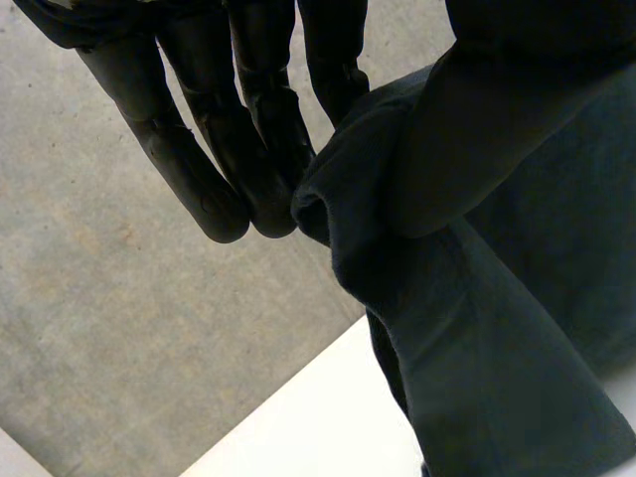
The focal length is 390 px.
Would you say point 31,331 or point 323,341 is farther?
point 323,341

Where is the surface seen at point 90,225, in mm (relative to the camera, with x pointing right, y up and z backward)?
(-373, 27, -635)

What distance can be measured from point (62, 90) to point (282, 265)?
1.526 feet

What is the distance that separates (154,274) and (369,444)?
17.44 inches

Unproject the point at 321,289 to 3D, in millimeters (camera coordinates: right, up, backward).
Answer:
(5, -98, -798)

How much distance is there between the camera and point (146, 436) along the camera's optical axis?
0.687 metres

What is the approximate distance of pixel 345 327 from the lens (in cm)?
82.0

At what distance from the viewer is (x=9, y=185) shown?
590mm

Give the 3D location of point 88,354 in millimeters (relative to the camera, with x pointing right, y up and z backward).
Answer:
(-384, -188, -645)

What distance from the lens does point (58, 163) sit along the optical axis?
612 millimetres

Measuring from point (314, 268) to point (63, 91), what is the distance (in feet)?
1.713

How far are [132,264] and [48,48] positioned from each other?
361 millimetres

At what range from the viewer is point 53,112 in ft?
1.987

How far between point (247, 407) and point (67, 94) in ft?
2.060

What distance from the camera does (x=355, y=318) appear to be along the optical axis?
0.829 metres

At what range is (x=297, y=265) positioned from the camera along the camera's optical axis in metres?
0.775

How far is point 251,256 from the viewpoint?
0.739 metres

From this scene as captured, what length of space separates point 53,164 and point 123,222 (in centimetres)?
13.4

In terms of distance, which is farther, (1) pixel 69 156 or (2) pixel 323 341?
(2) pixel 323 341

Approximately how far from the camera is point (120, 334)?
0.662 metres
